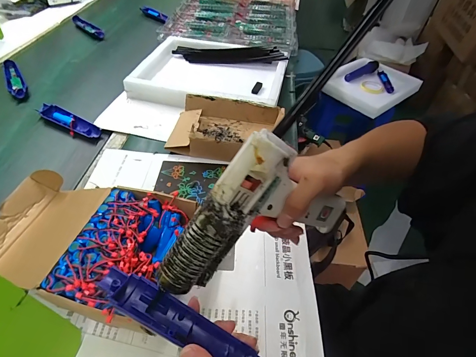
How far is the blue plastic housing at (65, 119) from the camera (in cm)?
61.1
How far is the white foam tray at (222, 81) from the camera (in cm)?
75.0
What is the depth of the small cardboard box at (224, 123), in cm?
58.8
